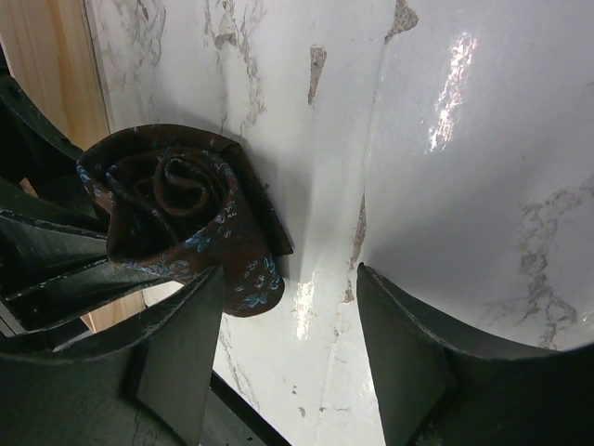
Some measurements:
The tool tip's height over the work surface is 2.2 centimeters.
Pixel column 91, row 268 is 6.9 centimeters above the work surface.
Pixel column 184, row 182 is 3.2 centimeters above the work surface.
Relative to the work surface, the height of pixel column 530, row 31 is 0.0 centimeters.
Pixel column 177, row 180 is 3.4 centimeters above the work surface.
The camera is 11.3 centimeters above the work surface.
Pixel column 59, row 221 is 7.5 centimeters above the work surface.
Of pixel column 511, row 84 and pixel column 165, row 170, pixel column 165, row 170 is higher.
